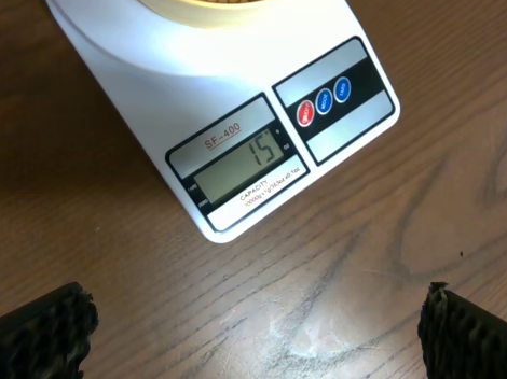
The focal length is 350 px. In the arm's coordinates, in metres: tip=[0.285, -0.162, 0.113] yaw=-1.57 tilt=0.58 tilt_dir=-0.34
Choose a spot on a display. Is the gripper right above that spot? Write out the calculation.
Display: pixel (235, 163)
Going straight down, the gripper lands at: (215, 257)
Offset right in the picture ≈ 0.008 m
Offset up in the picture ≈ 0.056 m
Picture right, in the arm's axes = (cos(yaw), sin(yaw)) = (cos(-1.57), sin(-1.57)) = (0.001, -1.000)
Picture up, in the arm's axes = (-sin(yaw), cos(yaw)) = (1.000, 0.001)
Move = offset right * picture right + offset up * picture up = 0.008 * (0.001, -1.000) + 0.056 * (1.000, 0.001) = (0.056, -0.008) m
Goal = tip + move = (0.285, -0.162) + (0.056, -0.008) = (0.341, -0.170) m
Length of the move = sqrt(0.056^2 + (-0.008)^2) = 0.057 m
Lined up (within 0.02 m)? 0.057 >= 0.02, so no
